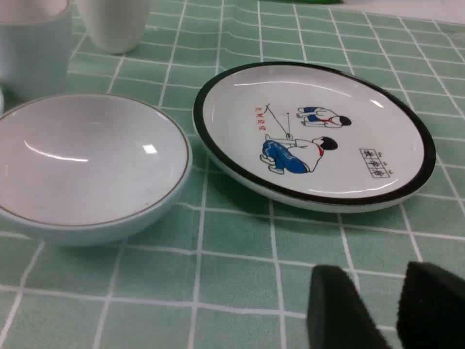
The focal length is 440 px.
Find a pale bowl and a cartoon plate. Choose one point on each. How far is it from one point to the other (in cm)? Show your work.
Pale bowl: pixel (80, 165), depth ≈ 30.9 cm
Cartoon plate: pixel (315, 135), depth ≈ 39.4 cm
Difference in the image plane ≈ 18.8 cm
Depth difference = 39.4 − 30.9 = 8.5 cm
Straight-line distance = √(difference in the image plane² + depth difference²) = √(18.8² + 8.5²) = 20.6 cm
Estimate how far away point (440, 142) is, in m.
0.431
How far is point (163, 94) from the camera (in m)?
0.438
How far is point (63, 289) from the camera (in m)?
0.267
